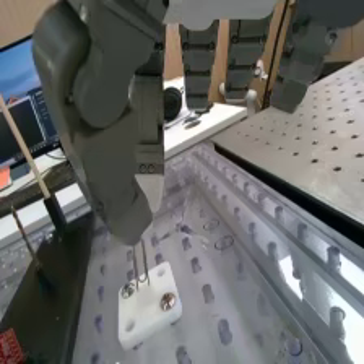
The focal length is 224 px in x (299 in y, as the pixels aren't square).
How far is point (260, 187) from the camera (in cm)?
21.0
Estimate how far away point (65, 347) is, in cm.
13.8
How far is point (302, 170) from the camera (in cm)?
21.0
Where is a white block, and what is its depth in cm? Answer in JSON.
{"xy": [150, 315], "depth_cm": 13.3}
